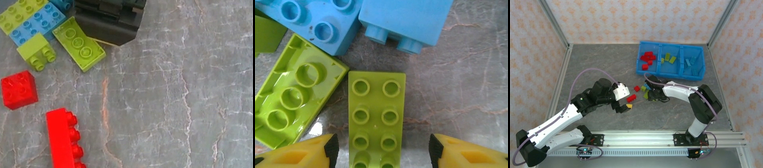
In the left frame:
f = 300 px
Question: I'd like the distance from the camera to the long red lego @ x=65, y=146. Report lengths in mm. Tell me briefly.
Answer: Approximately 265 mm.

Question: Distance, please: fingertips to the square red lego @ x=18, y=89. Report lengths in mm. Tell me briefly.
Answer: Distance is 235 mm.

Question: Along the line the hand is pointing, how far ahead of the fingertips does the small green lego @ x=38, y=51 lie in mm? Tell me briefly.
Answer: 212 mm.

Question: For the small green lego @ x=38, y=51, what's the left/right correction for the gripper in mm? Tell me briefly.
Answer: Around 76 mm to the left.

Question: Give the horizontal offset in the image from the fingertips to the long red lego @ x=65, y=146. Report lengths in mm. Tell me briefly.
Answer: For the long red lego @ x=65, y=146: 39 mm to the left.

